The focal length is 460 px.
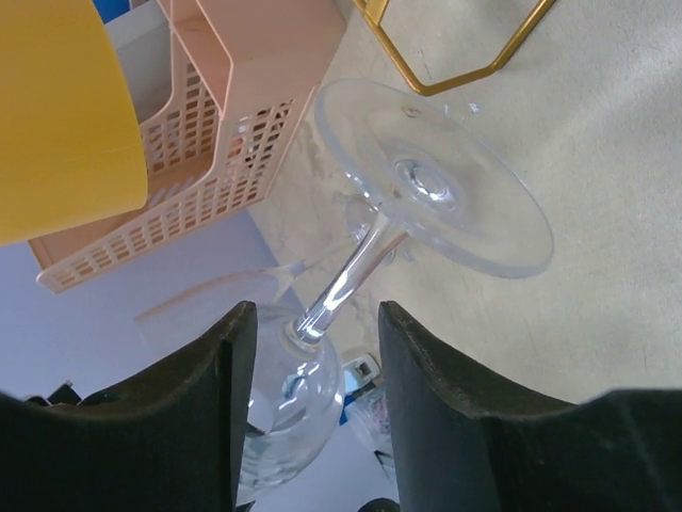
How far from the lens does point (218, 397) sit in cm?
9.4

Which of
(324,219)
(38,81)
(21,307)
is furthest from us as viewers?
(21,307)

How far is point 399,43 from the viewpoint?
28.7cm

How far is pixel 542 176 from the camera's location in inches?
9.66

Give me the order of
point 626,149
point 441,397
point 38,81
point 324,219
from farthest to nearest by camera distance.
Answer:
1. point 324,219
2. point 626,149
3. point 38,81
4. point 441,397

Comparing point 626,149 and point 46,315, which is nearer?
point 626,149

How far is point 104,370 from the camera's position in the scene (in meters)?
0.622

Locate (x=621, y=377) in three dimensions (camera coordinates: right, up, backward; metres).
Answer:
(0.156, -0.067, -0.261)

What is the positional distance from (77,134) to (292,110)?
0.284 meters

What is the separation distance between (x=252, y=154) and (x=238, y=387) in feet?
1.195

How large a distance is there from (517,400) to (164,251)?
2.242 feet

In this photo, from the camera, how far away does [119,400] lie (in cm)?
7.0

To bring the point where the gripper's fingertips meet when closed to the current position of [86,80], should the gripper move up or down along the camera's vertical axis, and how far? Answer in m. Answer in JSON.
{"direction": "up", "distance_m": 0.068}

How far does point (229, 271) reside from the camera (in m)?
0.710

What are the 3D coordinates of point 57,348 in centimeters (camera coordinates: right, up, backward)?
(-38.8, -12.6, -61.1)

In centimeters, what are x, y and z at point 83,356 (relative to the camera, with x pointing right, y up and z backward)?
(-35.5, -13.9, -61.8)

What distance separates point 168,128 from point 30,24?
0.369 metres

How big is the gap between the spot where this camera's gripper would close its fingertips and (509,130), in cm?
16.3

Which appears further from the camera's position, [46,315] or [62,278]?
[46,315]

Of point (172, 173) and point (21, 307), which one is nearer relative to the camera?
point (172, 173)

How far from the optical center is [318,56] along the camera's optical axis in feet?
1.090

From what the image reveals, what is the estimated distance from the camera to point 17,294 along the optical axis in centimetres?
61.3

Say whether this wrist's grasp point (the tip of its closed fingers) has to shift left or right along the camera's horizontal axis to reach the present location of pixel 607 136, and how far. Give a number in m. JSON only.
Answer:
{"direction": "right", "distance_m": 0.125}

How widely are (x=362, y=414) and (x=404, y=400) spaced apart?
442mm

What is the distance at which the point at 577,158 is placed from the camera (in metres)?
0.225

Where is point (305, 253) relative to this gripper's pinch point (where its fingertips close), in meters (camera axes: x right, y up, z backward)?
(-0.038, 0.021, -0.433)

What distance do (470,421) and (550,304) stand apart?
0.246m
